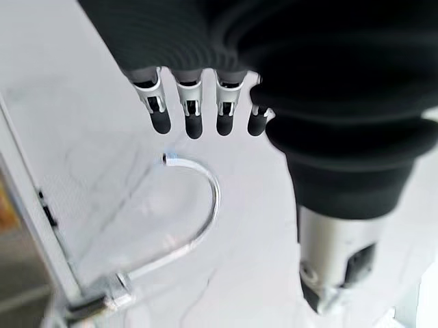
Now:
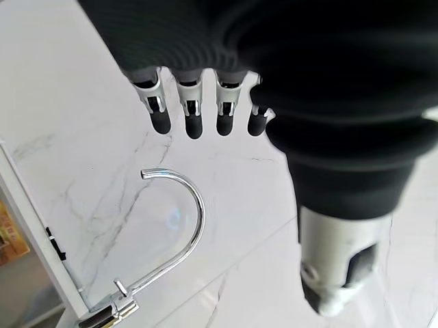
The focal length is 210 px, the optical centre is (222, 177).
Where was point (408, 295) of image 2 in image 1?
[366, 306]
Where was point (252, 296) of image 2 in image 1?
[236, 287]
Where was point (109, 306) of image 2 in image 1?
[104, 295]
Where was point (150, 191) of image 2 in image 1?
[161, 169]
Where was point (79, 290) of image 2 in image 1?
[68, 261]
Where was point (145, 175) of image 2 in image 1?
[166, 158]
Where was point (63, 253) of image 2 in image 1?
[55, 220]
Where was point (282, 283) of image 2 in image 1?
[265, 280]
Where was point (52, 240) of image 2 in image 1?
[45, 207]
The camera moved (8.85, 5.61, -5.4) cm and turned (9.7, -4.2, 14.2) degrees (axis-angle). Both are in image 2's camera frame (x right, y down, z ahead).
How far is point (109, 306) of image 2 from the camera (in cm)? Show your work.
Same point in image 1: (104, 295)
Lens distortion: small
Corrected for the turn = (104, 295) rotated by (-9.7, 4.2, -14.2) degrees = (149, 369)
Parallax in y = 369 - 306 = 63 px
Pixels from centre = 369 - 177 = 192 px
Depth = (focal length · move down - pixels from centre · move ahead) / parallax = (210 · 5.61 - 192 · (-5.4)) / 63 = (1178.1 - (-1036.8)) / 63 = 2214.9 / 63 = 35.2 cm
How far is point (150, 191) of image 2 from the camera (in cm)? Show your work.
Same point in image 1: (161, 169)
Lens distortion: small
Corrected for the turn = (161, 169) rotated by (-9.7, 4.2, -14.2) degrees = (181, 218)
Parallax in x = 181 - 150 = 31 px
Pixels from centre = 181 - 222 = -41 px
Depth = (focal length · move right - pixels from centre · move ahead) / parallax = (210 · 8.85 - (-41) · (-5.4)) / 31 = (1858.5 - 221.4) / 31 = 1637.1 / 31 = 52.8 cm
